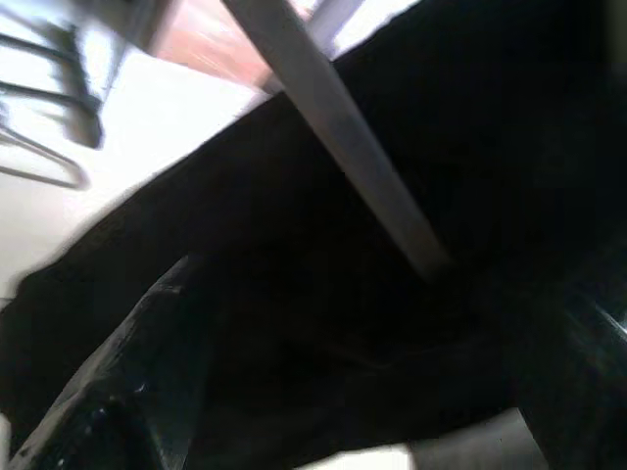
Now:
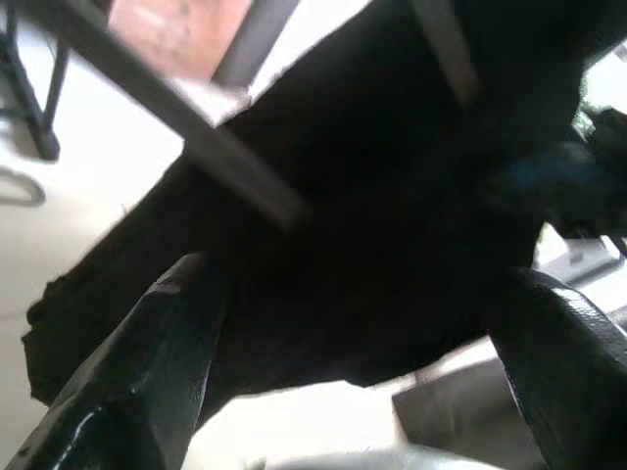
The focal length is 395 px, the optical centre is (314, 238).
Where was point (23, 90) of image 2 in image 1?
[82, 78]
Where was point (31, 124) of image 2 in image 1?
[85, 111]
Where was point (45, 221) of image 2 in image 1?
[82, 205]
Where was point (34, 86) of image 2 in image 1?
[92, 75]
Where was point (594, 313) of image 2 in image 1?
on the gripper
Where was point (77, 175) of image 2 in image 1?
[119, 164]
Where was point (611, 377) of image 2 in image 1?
on the gripper
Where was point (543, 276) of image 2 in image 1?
on the gripper
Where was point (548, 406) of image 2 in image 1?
on the gripper
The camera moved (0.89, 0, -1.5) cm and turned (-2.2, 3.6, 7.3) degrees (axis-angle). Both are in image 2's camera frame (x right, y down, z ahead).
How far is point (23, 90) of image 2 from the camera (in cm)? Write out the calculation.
In image 1: (82, 78)
Lens distortion: small
Without the rotation = (82, 78) rotated by (2.2, -3.6, -7.3) degrees = (22, 87)
Disparity in y = 87 - 90 = -3 px, too small to triangulate
Estimated depth ≈ 86.9 cm
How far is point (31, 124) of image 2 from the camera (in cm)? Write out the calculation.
In image 1: (85, 111)
Lens distortion: small
Without the rotation = (85, 111) rotated by (2.2, -3.6, -7.3) degrees = (31, 122)
Disparity in y = 122 - 124 = -2 px, too small to triangulate
Estimated depth ≈ 86.2 cm
